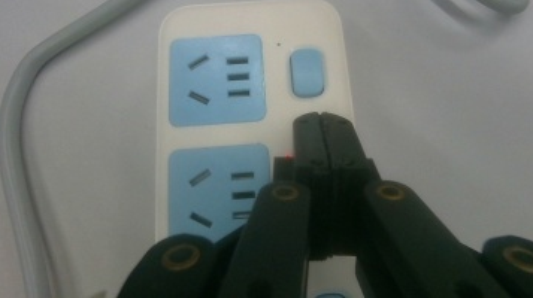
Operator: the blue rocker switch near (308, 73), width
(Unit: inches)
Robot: Just about 0.5 in.
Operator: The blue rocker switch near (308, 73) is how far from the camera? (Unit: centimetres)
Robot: About 11.7 cm from the camera.
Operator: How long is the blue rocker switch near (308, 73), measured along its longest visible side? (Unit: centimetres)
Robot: Best guess, 1.9 cm.
